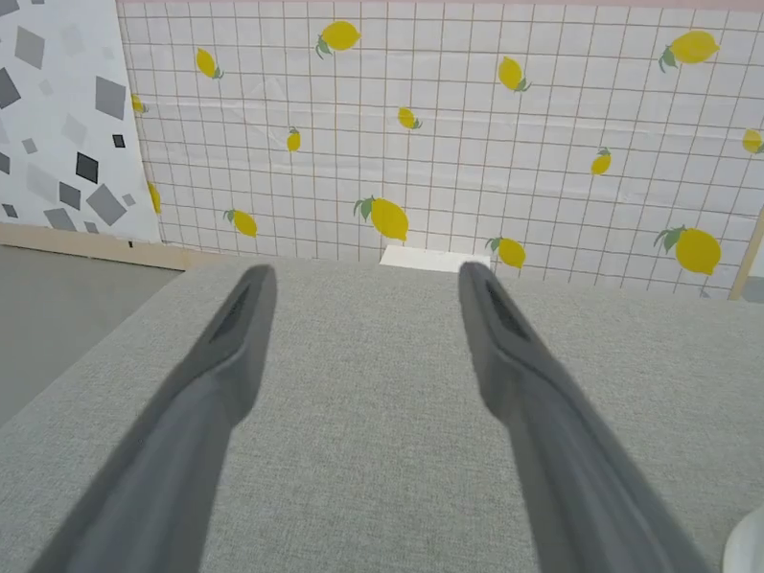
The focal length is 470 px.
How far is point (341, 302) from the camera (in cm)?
41.2
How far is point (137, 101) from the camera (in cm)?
101.0
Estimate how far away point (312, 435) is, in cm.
27.4
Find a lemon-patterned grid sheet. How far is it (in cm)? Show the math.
Position in the image: (545, 136)
Opposite edges: (458, 250), (472, 5)
Apparent size = sqrt((472 - 458)^2 + (250 - 5)^2) = 245 px
True size: about 46.4 cm
Depth = focal length * true size / apparent size = 470 * 46.4 / 245 = 89.0 cm
